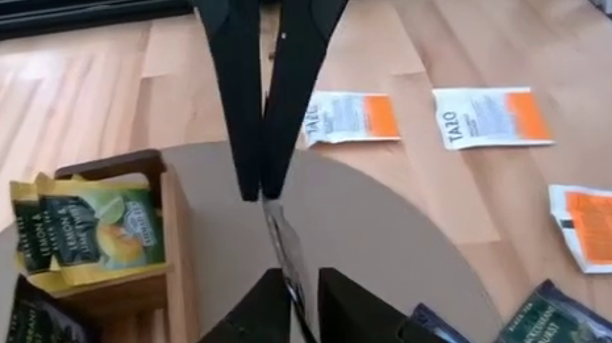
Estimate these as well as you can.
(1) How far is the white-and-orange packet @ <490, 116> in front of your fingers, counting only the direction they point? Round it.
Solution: about 26 cm
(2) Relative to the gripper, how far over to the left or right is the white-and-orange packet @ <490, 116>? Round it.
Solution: 17 cm right
